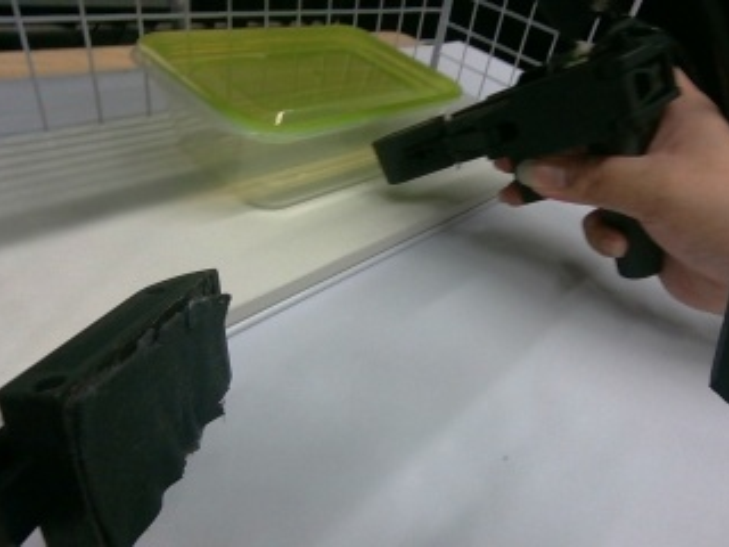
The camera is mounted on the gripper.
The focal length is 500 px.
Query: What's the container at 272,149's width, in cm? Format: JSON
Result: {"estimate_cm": 13.5}
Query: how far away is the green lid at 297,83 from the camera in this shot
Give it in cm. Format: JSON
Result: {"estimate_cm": 31.2}
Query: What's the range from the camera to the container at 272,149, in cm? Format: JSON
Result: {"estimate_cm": 22.6}
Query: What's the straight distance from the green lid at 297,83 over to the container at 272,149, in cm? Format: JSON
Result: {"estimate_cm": 10.7}
